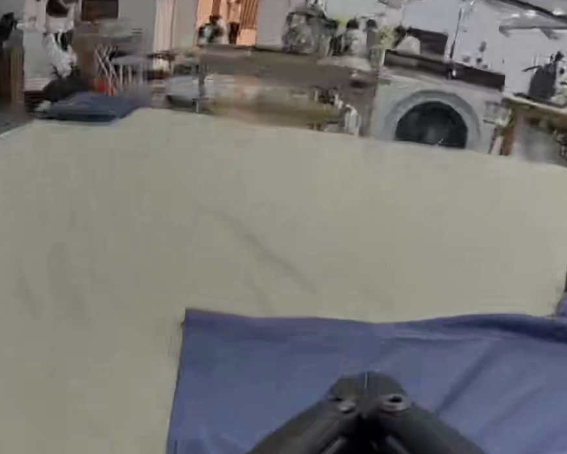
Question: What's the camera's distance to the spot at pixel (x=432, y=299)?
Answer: 44.7 cm.

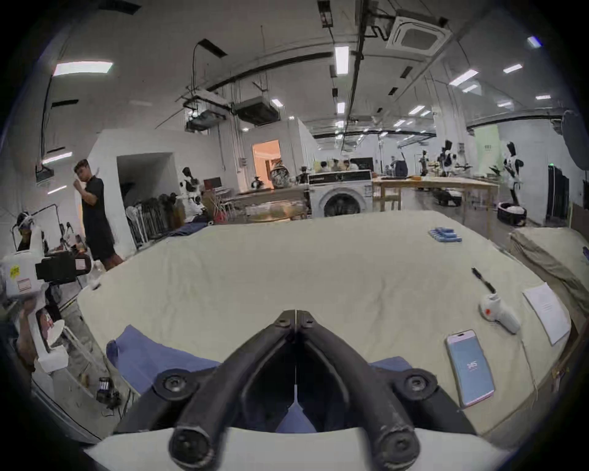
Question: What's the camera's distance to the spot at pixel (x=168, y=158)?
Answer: 411.9 cm.

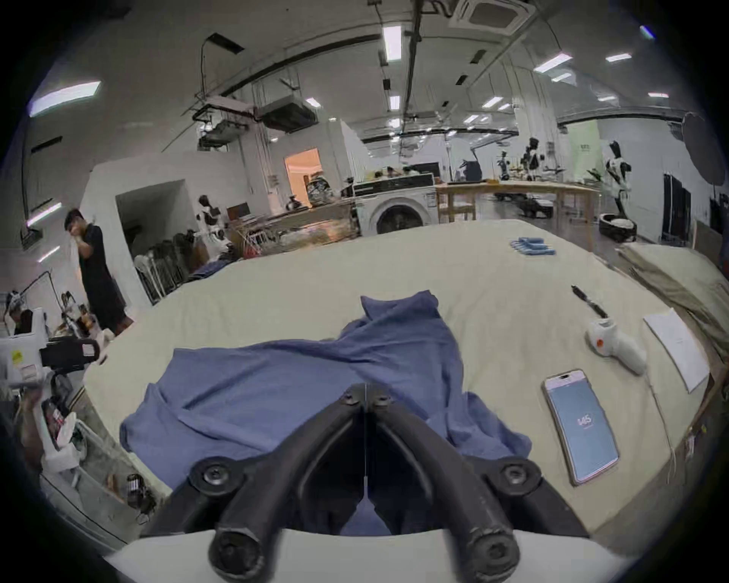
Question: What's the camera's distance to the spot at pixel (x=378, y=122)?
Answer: 598.9 cm.

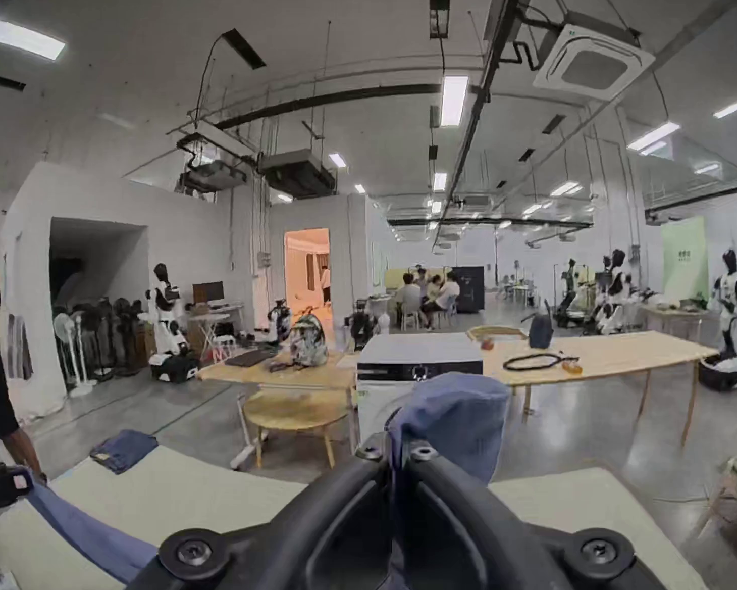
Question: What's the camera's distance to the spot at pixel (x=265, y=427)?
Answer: 147.3 cm.

